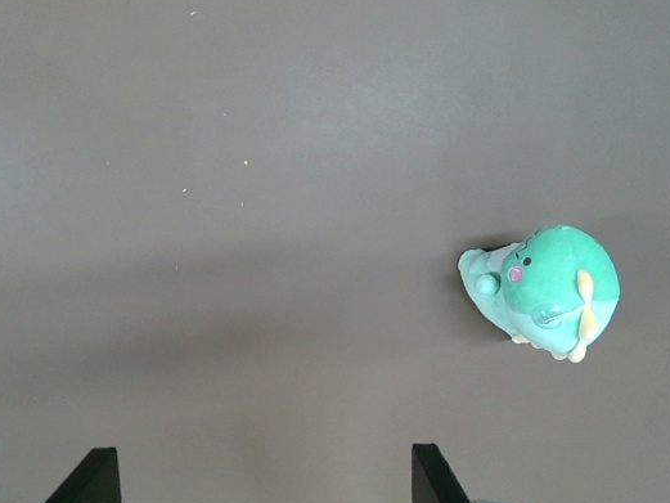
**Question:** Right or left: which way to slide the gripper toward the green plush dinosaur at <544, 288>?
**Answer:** It's right for the green plush dinosaur at <544, 288>.

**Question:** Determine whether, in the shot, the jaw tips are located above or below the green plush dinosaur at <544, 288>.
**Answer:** In the shot, the jaw tips are below the green plush dinosaur at <544, 288>.

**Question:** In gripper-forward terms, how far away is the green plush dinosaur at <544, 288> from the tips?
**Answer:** About 0.297 m along the axis.

